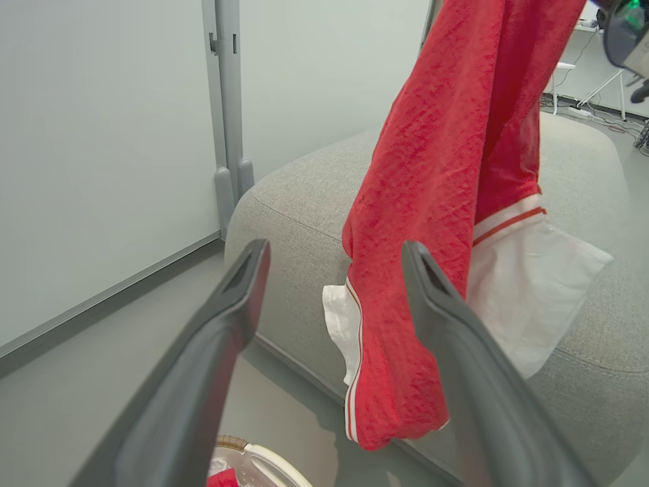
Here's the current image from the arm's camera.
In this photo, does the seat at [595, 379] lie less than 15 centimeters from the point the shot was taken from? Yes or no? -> no
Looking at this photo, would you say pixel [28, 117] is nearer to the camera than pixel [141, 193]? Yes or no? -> yes
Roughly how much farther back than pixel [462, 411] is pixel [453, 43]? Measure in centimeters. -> 12.2 centimeters
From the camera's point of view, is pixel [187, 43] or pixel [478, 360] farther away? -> pixel [187, 43]
